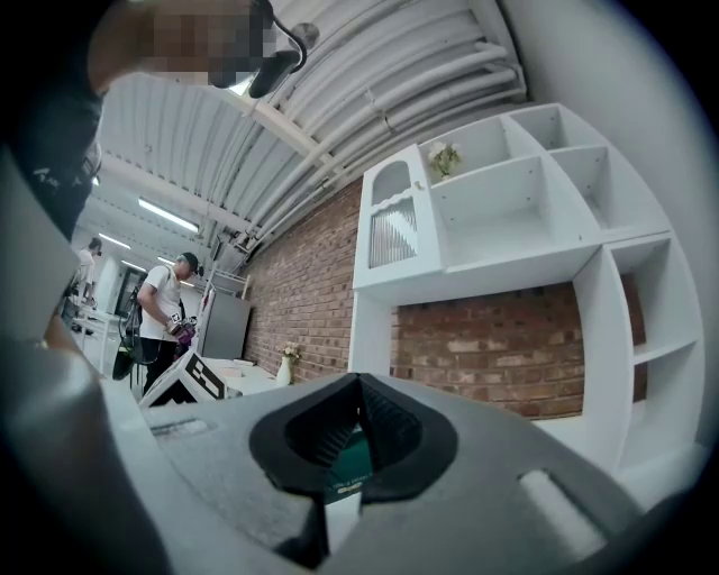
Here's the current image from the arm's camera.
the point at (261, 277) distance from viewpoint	2.41 metres
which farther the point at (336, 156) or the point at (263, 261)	The point at (263, 261)
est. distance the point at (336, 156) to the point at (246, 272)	3.16 metres
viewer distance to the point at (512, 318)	0.49 metres
